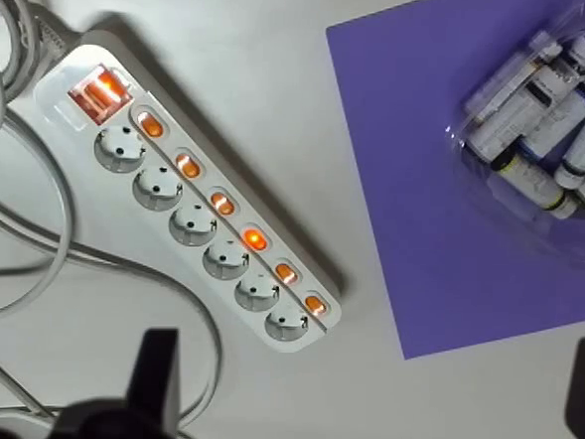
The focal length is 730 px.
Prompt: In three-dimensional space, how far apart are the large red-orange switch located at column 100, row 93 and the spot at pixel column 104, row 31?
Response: It comes to 45 mm.

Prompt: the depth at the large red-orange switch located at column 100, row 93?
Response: About 525 mm from the camera.

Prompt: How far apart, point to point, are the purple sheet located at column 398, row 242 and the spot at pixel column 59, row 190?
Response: Around 293 mm, point to point.

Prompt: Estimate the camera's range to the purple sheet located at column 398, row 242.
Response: Maybe 643 mm.

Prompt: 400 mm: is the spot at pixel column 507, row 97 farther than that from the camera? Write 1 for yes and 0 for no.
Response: 1

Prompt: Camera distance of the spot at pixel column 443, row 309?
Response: Roughly 681 mm from the viewpoint.

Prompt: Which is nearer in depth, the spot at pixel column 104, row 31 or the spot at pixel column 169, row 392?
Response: Going with the spot at pixel column 169, row 392.

